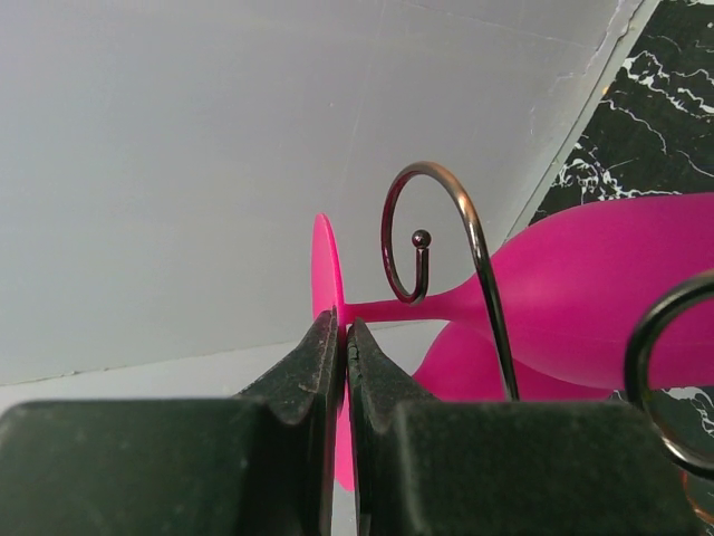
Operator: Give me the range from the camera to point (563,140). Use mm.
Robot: Its depth is about 472 mm.
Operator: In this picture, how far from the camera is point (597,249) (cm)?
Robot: I'd estimate 15.6 cm.
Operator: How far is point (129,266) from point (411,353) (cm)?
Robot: Around 38.3 cm.
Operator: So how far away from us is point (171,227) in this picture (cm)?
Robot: I'd estimate 41.6 cm.
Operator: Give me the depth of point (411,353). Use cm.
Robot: 62.6 cm or so.
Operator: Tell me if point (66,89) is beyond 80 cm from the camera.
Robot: no
